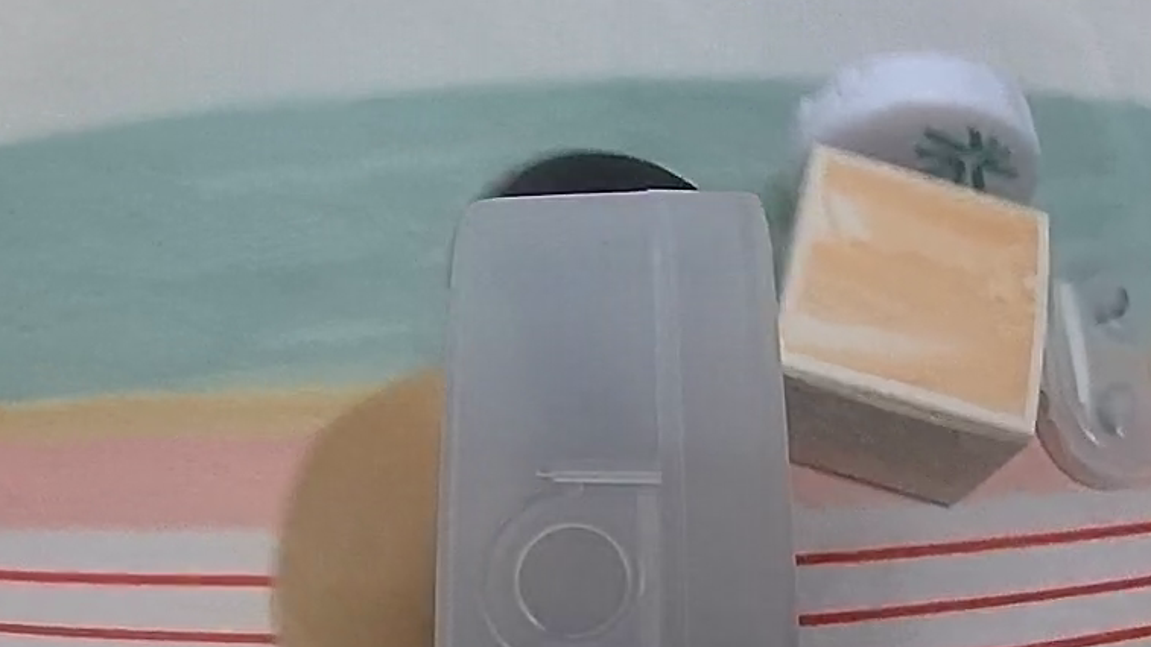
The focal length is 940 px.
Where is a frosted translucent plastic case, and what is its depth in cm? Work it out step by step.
Location: (616, 441)
Edges: (437, 615), (797, 615)
Size in the image = 797 - 437 = 360 px
Physical size: about 2.9 cm
Distance from the camera = focal length * physical size / size in the image = 940 * 2.9 / 360 = 7.6 cm
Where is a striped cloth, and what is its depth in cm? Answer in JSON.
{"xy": [158, 287], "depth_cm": 21.0}
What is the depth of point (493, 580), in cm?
7.4
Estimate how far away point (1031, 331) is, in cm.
16.2
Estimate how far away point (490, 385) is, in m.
0.079
